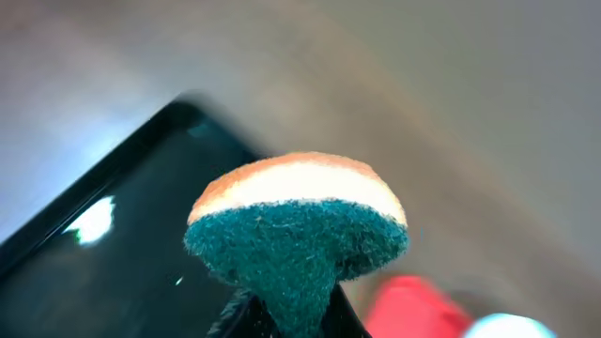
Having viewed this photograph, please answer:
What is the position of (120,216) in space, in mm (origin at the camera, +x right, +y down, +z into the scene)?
(-173, 44, 290)

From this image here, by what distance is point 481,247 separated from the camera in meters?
0.474

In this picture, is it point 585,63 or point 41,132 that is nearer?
point 41,132

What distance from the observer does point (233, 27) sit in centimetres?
40.9

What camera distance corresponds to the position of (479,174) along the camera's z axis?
1.713 feet

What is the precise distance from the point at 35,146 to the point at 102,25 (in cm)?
15.5

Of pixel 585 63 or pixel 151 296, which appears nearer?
pixel 151 296

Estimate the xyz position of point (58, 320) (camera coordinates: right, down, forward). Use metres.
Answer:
(-0.201, 0.125, 0.250)

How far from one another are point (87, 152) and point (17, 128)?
60 millimetres

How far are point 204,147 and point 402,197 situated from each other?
11.02 inches

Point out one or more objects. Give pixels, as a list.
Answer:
- sponge [297, 224]

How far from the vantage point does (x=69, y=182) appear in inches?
11.13

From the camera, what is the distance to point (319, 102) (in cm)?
42.9

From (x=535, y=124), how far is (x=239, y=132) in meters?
0.395

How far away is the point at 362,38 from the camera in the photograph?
457 millimetres

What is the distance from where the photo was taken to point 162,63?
0.355 m

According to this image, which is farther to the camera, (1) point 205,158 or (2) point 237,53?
(2) point 237,53

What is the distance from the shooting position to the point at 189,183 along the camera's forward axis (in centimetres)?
32.4
